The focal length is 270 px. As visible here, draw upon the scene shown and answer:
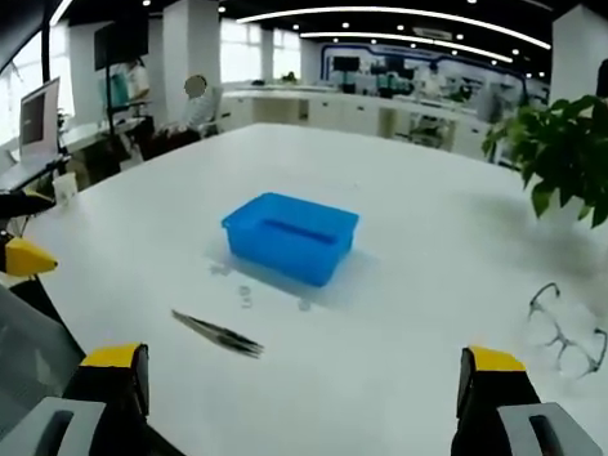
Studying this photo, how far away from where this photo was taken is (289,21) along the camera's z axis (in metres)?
5.04

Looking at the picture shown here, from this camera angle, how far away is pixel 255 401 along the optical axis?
20.9 centimetres

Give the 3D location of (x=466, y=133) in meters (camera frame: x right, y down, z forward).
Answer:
(1.533, -0.875, 2.120)

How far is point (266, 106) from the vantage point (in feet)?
10.85

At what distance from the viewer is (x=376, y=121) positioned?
2.52 m

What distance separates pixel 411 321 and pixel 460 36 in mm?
6196

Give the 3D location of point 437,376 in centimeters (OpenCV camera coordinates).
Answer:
(13.5, 15.2, 22.4)

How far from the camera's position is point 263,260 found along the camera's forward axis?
371 millimetres

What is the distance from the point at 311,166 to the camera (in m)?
0.72

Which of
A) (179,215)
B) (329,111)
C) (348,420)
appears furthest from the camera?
(329,111)

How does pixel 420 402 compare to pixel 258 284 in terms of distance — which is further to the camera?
pixel 258 284

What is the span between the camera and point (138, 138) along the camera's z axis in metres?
2.06

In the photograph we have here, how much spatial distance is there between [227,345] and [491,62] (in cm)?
666.2

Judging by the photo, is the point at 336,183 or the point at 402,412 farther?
the point at 336,183

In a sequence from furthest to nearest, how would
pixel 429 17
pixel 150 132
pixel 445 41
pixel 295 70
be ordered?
pixel 295 70
pixel 445 41
pixel 429 17
pixel 150 132

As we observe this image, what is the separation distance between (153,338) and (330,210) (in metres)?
0.30

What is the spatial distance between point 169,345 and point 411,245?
0.38 m

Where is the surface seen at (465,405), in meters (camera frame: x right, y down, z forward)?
(0.062, 0.069, 0.075)

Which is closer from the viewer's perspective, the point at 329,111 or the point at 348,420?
the point at 348,420

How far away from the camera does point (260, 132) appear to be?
108.8 centimetres

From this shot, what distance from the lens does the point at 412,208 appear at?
53.2 centimetres

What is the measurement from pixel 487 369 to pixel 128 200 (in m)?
0.68

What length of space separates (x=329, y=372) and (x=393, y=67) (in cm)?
596.8
